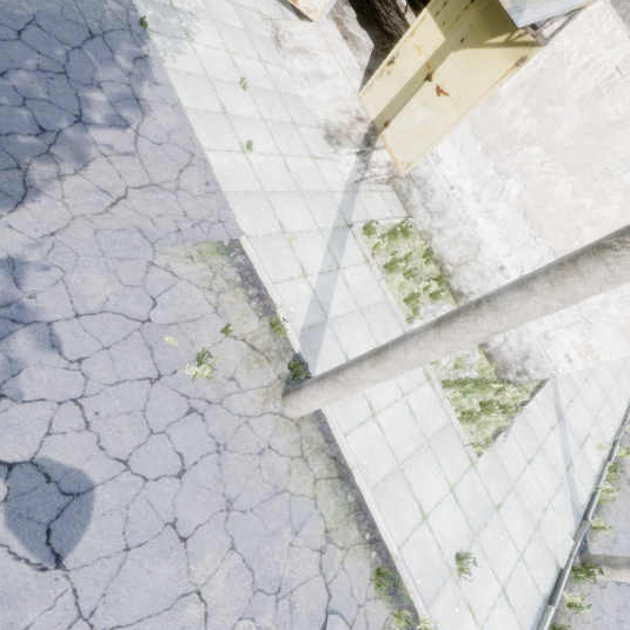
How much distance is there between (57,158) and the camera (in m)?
5.59

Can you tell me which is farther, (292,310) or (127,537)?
(292,310)

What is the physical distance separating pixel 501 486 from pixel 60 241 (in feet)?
31.3

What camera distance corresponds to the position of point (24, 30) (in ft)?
20.3

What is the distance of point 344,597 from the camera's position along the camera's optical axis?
5.32 meters

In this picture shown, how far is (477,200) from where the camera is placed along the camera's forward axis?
31.0 feet

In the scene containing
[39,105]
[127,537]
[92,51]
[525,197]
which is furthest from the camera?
[525,197]

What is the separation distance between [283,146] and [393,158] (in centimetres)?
357

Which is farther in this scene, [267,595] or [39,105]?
[39,105]

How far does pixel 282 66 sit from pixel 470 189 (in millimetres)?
6003

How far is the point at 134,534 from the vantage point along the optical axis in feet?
13.9

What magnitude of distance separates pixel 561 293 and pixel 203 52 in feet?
30.2

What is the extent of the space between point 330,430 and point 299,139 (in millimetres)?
6990

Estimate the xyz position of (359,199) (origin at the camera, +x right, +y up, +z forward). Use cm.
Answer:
(115, 296, 981)

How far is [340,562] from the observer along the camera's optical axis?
5506 mm

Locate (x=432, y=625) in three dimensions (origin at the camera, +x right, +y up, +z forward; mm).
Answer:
(1827, -4835, 5775)

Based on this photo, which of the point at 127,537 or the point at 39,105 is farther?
the point at 39,105

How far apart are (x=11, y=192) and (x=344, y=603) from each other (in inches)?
287

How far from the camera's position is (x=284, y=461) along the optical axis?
5.66 m

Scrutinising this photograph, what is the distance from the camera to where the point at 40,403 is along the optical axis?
4251mm

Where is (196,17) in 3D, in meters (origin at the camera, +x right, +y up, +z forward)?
(-2.81, 7.02, 9.01)

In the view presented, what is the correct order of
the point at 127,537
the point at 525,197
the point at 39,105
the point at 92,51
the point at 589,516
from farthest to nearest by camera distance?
the point at 589,516
the point at 525,197
the point at 92,51
the point at 39,105
the point at 127,537

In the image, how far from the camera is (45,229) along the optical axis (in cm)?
508
